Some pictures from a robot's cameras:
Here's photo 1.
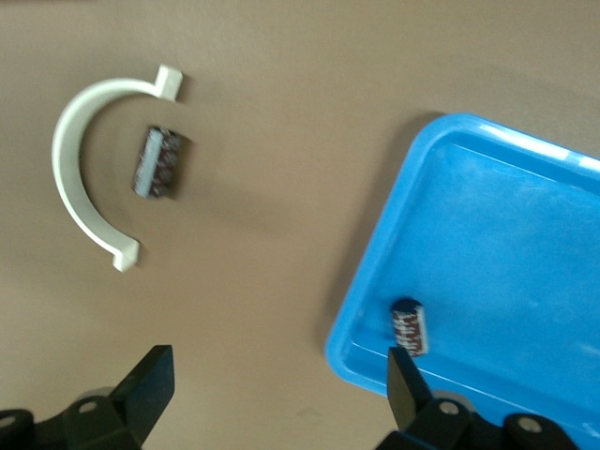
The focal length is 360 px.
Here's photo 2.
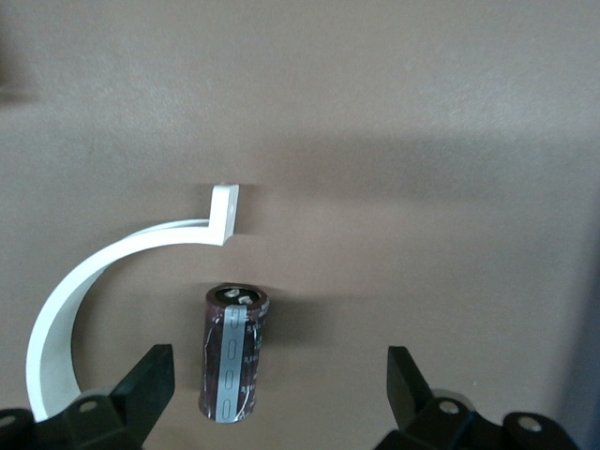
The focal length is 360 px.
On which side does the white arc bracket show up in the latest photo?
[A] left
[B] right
[A] left

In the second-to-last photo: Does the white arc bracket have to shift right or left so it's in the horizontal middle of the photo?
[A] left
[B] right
[B] right

